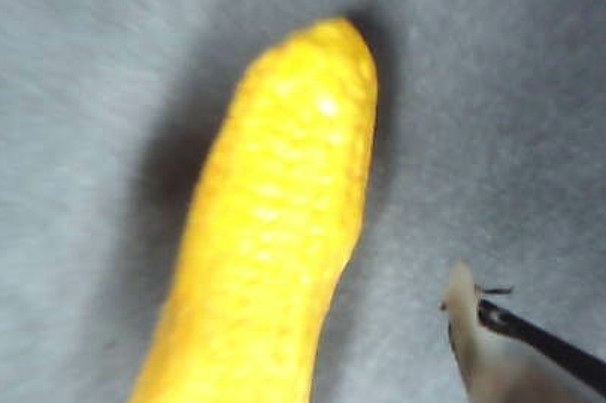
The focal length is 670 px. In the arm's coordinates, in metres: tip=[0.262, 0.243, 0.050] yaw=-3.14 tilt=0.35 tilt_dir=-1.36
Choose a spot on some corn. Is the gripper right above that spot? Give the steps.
Corn: pixel (263, 267)
Spot straight below the gripper: (224, 296)
Offset right in the picture ≈ 0.009 m
Offset up in the picture ≈ 0.006 m
Picture right, in the arm's axes = (cos(yaw), sin(yaw)) = (cos(-3.14), sin(-3.14)) = (-1.000, -0.002)
Picture up, in the arm's axes = (-sin(yaw), cos(yaw)) = (0.002, -1.000)
Move = offset right × picture right + offset up × picture up = 0.009 × (-1.000, -0.002) + 0.006 × (0.002, -1.000) = (-0.009, -0.006) m
Target = tip + move = (0.262, 0.243) + (-0.009, -0.006) = (0.253, 0.237) m
Length of the move = √((-0.009)² + (-0.006)²) = 0.011 m
Lined up (within 0.02 m)? 0.011 < 0.02, so yes
